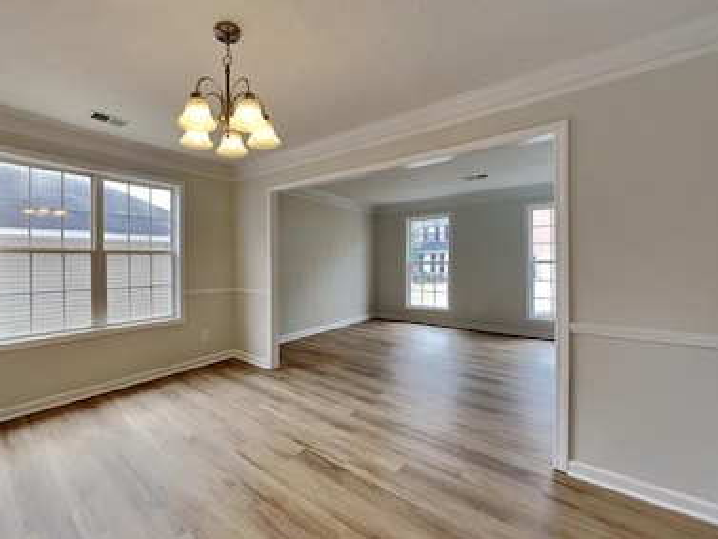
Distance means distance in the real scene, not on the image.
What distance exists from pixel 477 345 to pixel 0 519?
560 centimetres

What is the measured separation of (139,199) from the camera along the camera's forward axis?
11.4 feet

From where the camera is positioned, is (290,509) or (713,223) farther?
(713,223)

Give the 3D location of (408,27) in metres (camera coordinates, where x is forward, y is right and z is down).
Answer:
(1.99, 0.19, -1.21)

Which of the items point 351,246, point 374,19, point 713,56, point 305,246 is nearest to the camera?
point 374,19

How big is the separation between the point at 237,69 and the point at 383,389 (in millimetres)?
3031

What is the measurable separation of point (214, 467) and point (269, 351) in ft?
6.79

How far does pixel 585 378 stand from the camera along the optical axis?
2.57 metres

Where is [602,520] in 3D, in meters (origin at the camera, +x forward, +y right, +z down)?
(2.18, 1.09, 1.20)

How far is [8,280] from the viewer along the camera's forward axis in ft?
8.04

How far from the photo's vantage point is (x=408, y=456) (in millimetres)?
2577

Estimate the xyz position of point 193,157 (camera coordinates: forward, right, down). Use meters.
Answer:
(3.84, -1.88, -1.24)

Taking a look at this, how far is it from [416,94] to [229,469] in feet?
9.01

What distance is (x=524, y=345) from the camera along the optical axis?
6205mm

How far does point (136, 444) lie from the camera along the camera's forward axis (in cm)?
229

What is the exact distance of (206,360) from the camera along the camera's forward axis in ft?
13.7

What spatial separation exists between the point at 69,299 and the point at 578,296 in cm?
380

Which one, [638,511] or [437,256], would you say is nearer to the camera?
[638,511]

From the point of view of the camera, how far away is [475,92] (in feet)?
9.16

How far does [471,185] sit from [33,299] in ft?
19.8

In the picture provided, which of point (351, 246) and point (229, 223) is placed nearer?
point (229, 223)

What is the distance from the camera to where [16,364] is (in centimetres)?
247

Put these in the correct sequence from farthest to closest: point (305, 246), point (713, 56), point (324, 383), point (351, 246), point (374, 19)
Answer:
point (351, 246), point (305, 246), point (324, 383), point (713, 56), point (374, 19)
